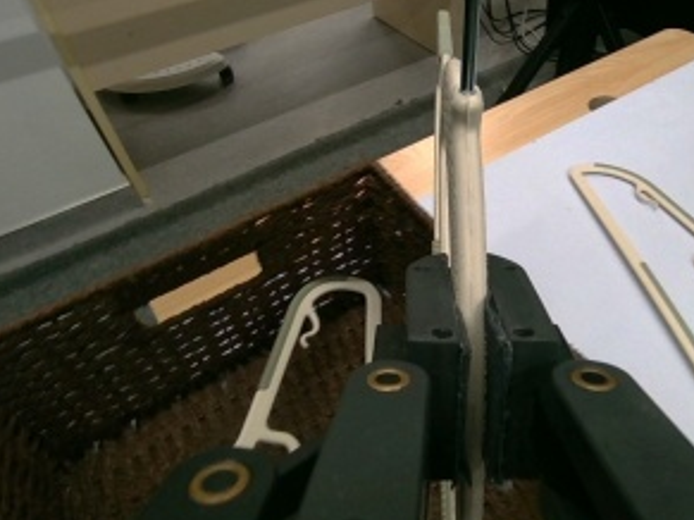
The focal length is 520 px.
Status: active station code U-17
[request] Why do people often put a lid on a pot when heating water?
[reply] A lid traps heat, so the water boils sooner and uses less energy.
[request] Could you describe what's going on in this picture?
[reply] A dark gripper is holding a pale plastic hanger upright near a table with a white surface. A brown woven basket beside it has another hanger inside, and one more hanger lies on the white surface at the right.
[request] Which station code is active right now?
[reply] U-17
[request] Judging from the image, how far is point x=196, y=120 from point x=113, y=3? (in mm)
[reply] roughly 558 mm
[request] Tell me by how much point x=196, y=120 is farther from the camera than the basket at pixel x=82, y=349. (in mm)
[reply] roughly 1452 mm
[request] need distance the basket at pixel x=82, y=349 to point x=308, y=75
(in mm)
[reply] roughly 1734 mm
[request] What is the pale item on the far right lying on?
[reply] A white surface on a wooden table.
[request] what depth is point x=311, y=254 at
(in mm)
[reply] roughly 365 mm
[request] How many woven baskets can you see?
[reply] There is one woven basket.
